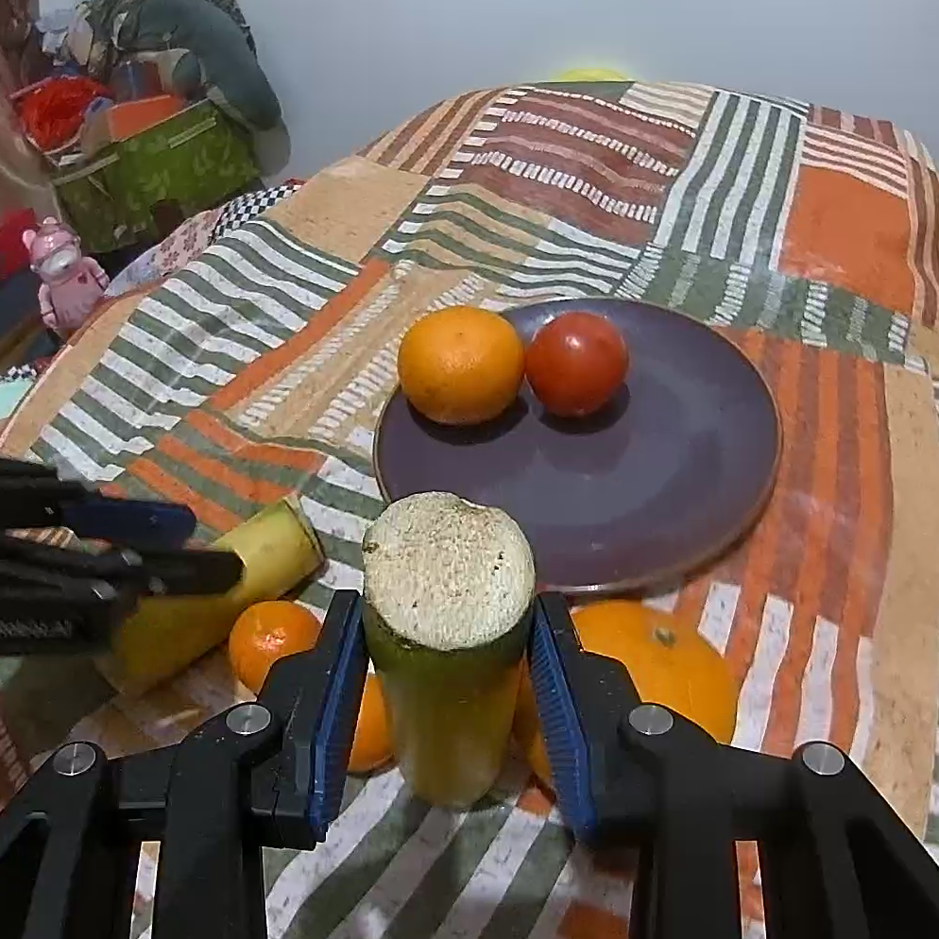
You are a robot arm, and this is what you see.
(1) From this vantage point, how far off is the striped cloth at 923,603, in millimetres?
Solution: 178 mm.
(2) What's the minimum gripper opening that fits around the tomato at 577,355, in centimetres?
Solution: 5.0 cm.
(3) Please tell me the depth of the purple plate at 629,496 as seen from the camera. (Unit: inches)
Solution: 9.7 in.
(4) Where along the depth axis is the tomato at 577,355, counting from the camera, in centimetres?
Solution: 25.8 cm.
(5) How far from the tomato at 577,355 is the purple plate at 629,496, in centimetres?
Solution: 6.7 cm.
